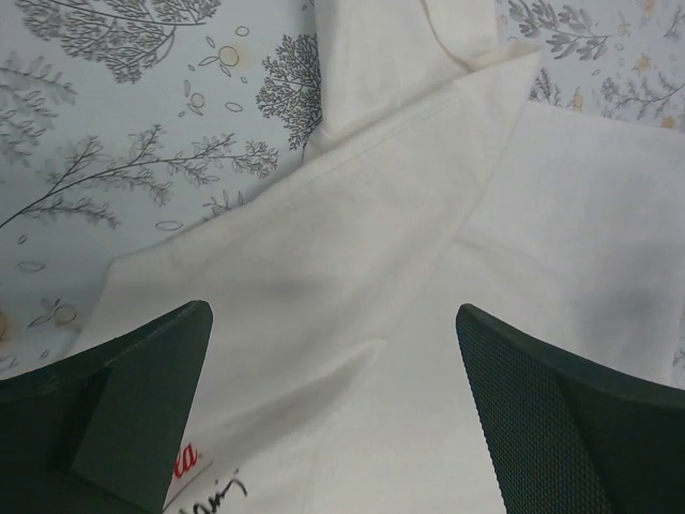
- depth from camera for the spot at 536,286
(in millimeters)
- 314 mm
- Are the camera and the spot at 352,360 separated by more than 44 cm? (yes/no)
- no
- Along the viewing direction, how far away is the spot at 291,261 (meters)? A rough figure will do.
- 0.22 m
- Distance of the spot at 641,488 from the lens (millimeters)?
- 62 mm
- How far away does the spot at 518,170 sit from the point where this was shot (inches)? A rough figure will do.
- 11 in
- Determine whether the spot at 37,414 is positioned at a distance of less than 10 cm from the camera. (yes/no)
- yes
